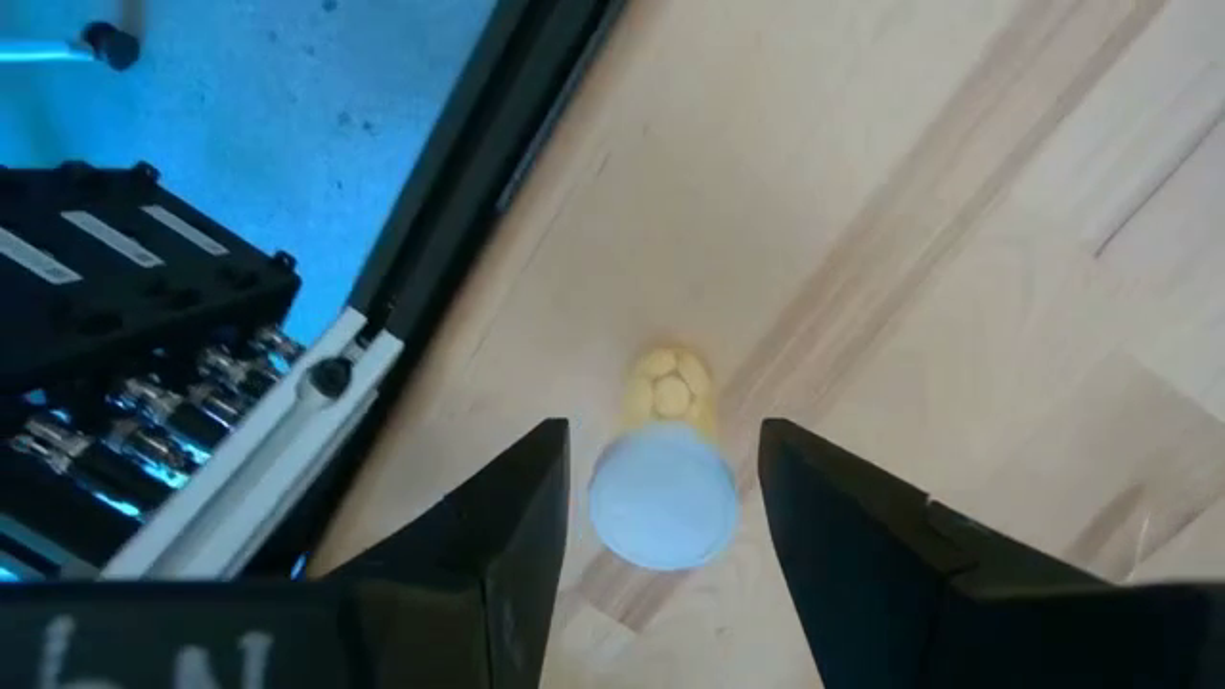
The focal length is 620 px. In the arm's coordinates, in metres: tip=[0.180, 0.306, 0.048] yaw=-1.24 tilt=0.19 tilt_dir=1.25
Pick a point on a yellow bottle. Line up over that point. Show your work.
Yellow bottle: at (663, 490)
Going straight down, the gripper lands at: (672, 446)
Gap right in the image ~ -0.002 m
Gap up in the image ~ -0.008 m
Image right, in the arm's axes = (cos(yaw), sin(yaw)) = (cos(-1.24), sin(-1.24)) = (0.325, -0.946)
Image up, in the arm's axes = (-sin(yaw), cos(yaw)) = (0.946, 0.325)
Move = gap right * image right + gap up * image up = -0.002 * (0.325, -0.946) + (-0.008) * (0.946, 0.325) = (-0.008, -0.001) m
New position = tip + move = (0.180, 0.306) + (-0.008, -0.001) = (0.172, 0.305) m
Distance to move = sqrt((-0.008)**2 + (-0.001)**2) = 0.008 m
Lined up to begin with (within 0.02 m)? 0.008 < 0.02, so yes
